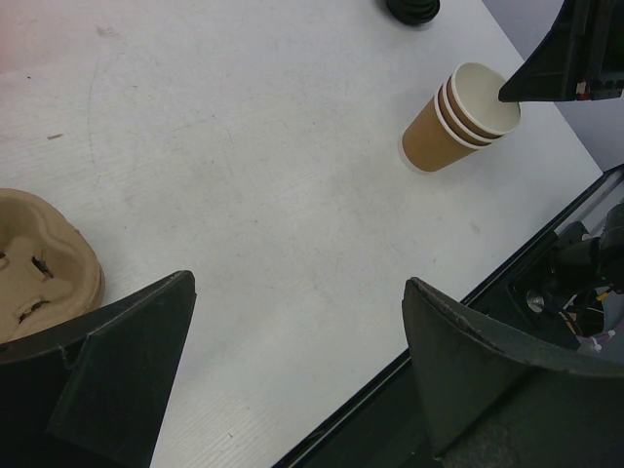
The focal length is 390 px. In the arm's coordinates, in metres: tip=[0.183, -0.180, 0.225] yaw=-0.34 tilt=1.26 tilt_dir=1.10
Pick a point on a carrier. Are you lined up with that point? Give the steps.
Carrier: at (44, 253)
Where the gripper would land if lowered straight down: (213, 334)
Offset right in the picture ≈ -0.127 m
Offset up in the picture ≈ 0.042 m
Picture right, in the arm's axes = (cos(yaw), sin(yaw)) = (cos(-0.34), sin(-0.34)) = (0.943, -0.333)
Picture up, in the arm's axes = (-sin(yaw), cos(yaw)) = (0.333, 0.943)
Move = offset right * picture right + offset up * picture up = -0.127 * (0.943, -0.333) + 0.042 * (0.333, 0.943) = (-0.106, 0.082) m
Goal = tip + move = (0.183, -0.180) + (-0.106, 0.082) = (0.077, -0.098) m
Distance to move = sqrt((-0.106)^2 + 0.082^2) = 0.134 m
Lined up (within 0.02 m)? 0.134 >= 0.02, so no
